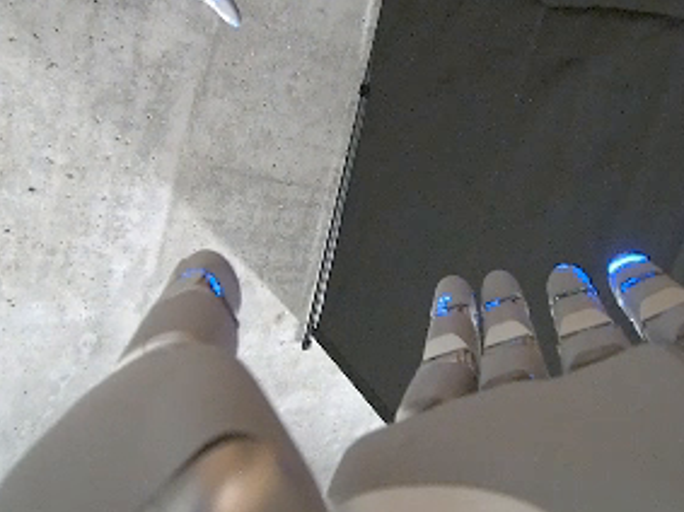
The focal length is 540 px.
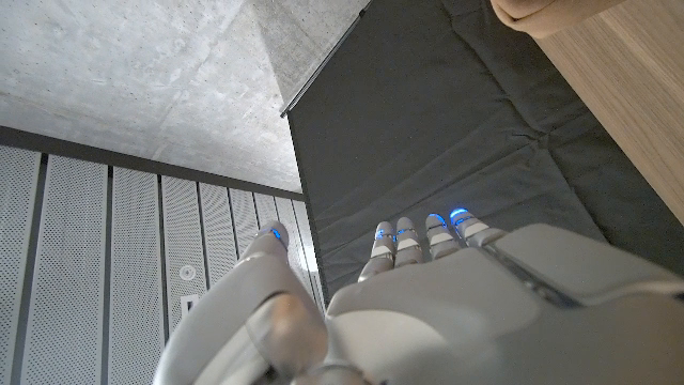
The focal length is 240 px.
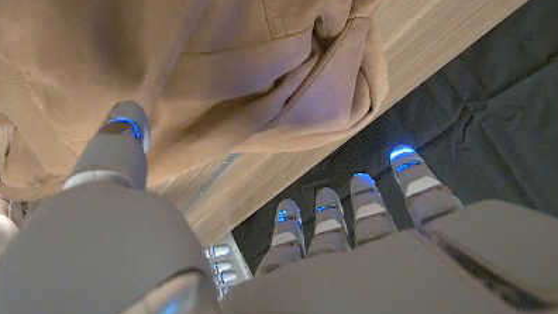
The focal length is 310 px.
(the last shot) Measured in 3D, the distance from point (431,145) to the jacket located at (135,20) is 64 cm.
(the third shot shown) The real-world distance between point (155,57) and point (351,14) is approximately 13 cm.
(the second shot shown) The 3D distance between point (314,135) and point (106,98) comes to 86 cm.
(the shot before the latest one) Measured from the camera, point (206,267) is 130 cm away.
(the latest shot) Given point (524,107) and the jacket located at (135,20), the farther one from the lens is point (524,107).
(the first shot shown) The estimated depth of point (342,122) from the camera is 115 cm.
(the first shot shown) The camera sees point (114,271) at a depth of 101 cm.
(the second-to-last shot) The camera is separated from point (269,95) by 119 cm.
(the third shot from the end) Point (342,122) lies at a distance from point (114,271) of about 53 cm.
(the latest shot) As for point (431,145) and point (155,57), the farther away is point (431,145).
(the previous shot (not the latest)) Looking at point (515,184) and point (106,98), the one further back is point (106,98).
